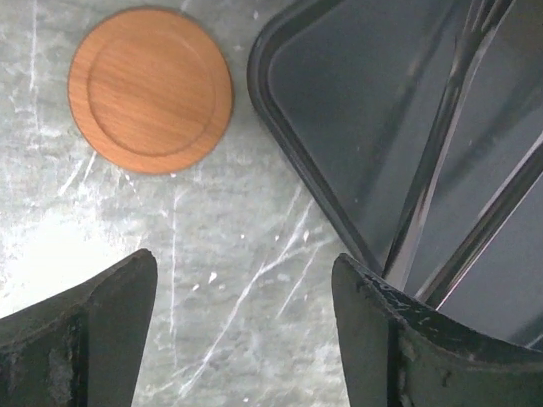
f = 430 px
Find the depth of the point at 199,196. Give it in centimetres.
27 centimetres
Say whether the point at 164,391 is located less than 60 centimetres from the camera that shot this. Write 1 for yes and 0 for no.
1
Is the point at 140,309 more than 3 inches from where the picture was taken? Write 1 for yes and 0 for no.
1
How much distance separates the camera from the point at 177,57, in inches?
9 inches
